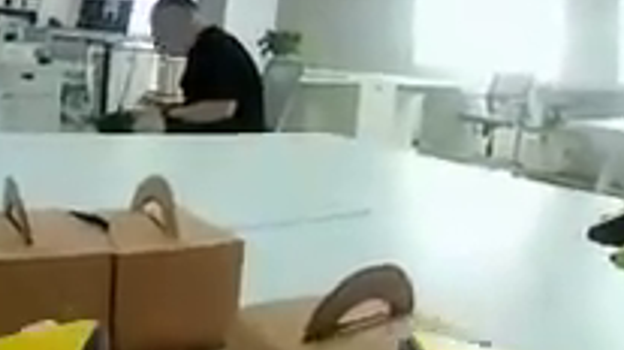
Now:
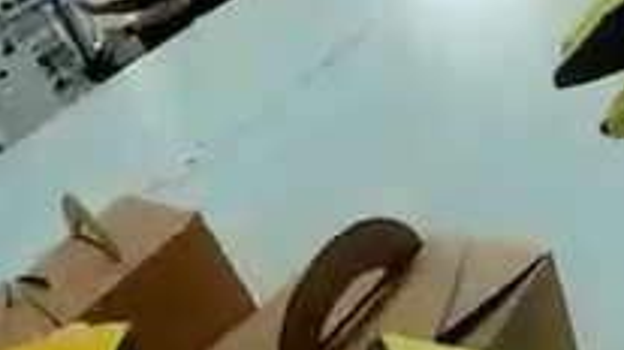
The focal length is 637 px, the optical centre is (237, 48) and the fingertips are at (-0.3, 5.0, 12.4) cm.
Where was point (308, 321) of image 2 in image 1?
[337, 309]
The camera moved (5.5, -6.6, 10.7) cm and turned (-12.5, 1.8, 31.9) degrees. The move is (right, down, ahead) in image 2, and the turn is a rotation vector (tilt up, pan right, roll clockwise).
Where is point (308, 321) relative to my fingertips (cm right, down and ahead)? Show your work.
Match in image 1: (337, 309)
Lens distortion: large, but it mostly cancels out here
Without the rotation = (337, 309) rotated by (12.5, -1.8, -31.9) degrees = (392, 83)
Shift in y = 83 - 321 = -238 px
Pixels from centre = 83 - 48 = 35 px
Depth = (focal length * move down - pixels from centre * move ahead) / shift = (637 * (-6.6) - 35 * 10.7) / (-238) = (-4204.2 - 374.5) / (-238) = -4578.7 / (-238) = 19.2 cm
Right of the camera ≈ 2.3 cm
Down from the camera ≈ 8.8 cm
From the fingertips = (right, down, depth) - fingertips = (2.3, 8.8, 19.2) - (-0.3, 5.0, 12.4) = (2.6, 3.8, 6.8) cm
Between the fingers? no
